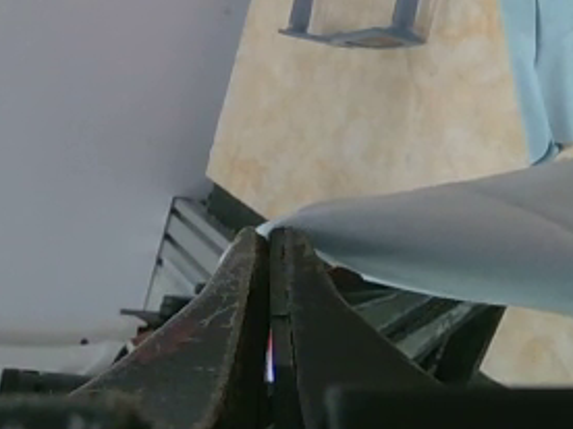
How long would a straight line from the surface at (291, 235) to the surface at (225, 25) be, in centimeters?
76.1 cm.
How long would a straight line from the surface at (524, 326) to the surface at (451, 11) be, in centimeters?
21.9 cm.
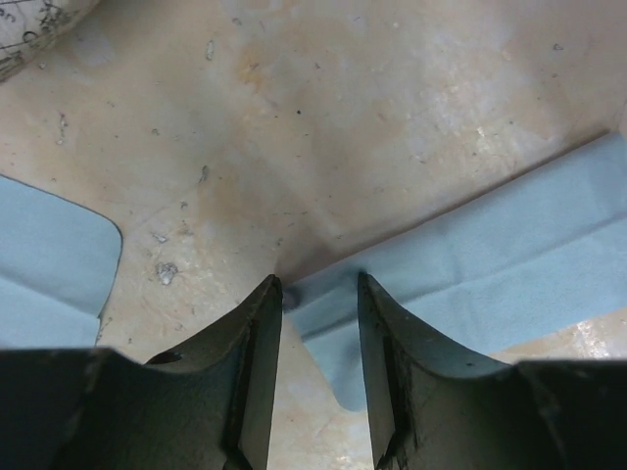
How long would a straight line from the surface at (27, 192) to the surface at (413, 260) be, in centimeters?
15.0 cm.
How long would a straight line from the surface at (39, 62) to the surface at (278, 203) be, in centimeters?
9.6 cm.
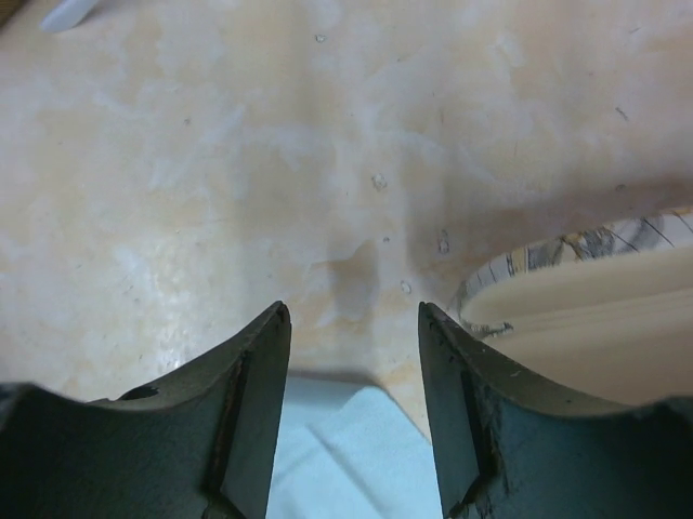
How long would a straight line from the surface at (233, 500) to the surface at (635, 157) be, in centimeters?
19.4 cm.
How long would a straight line from the surface at (654, 333) to the surface at (500, 30) be, in centimeters?
14.9 cm.
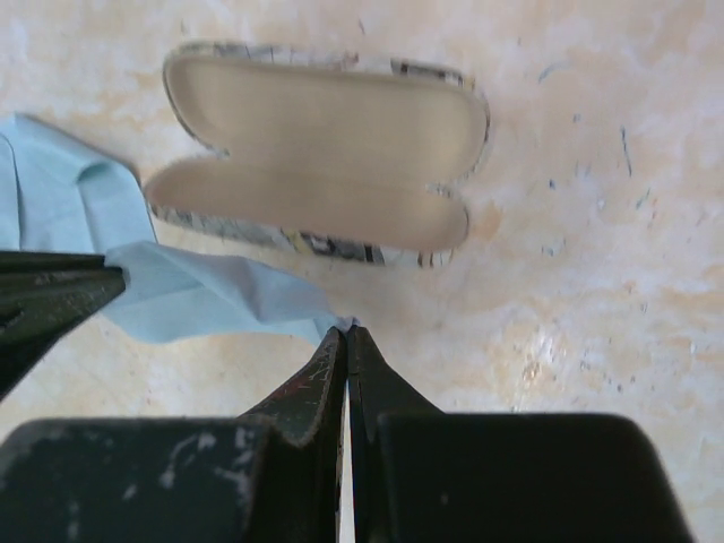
How long would a straight line from the surface at (537, 396) to the surface at (419, 453) be, in centimeters?
22.1 cm.
How long would a straight line from the surface at (621, 320) to the surface at (84, 58) be, in centimeters?
34.2 cm.
